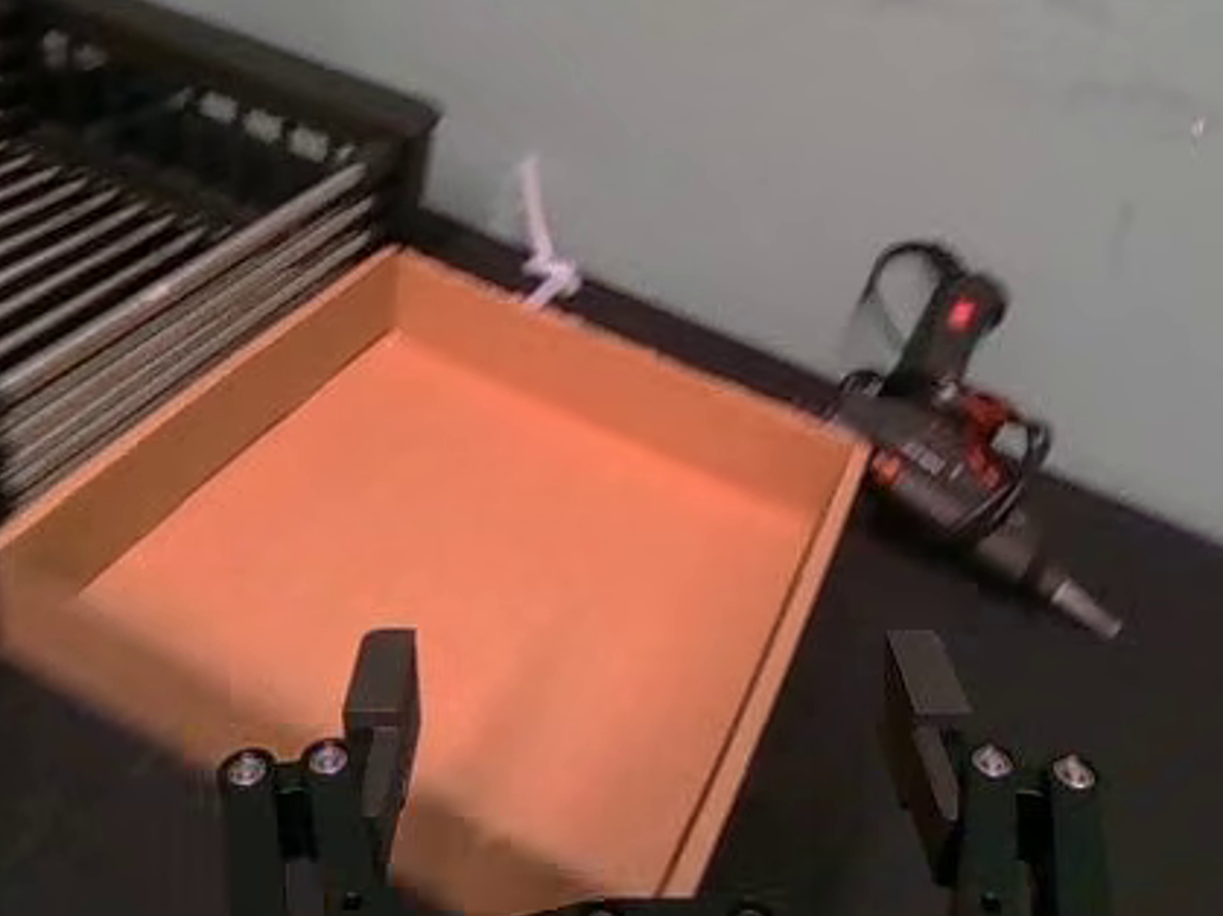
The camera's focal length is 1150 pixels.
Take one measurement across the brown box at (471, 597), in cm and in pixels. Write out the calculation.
Actual size ≈ 19.9 cm
Edge pixels: (111, 449), (764, 718)
Apparent size = sqrt((764 - 111)^2 + (718 - 449)^2) = 706 px
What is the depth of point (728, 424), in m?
0.422
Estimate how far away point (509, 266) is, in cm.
53.7
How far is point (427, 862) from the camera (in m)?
0.274
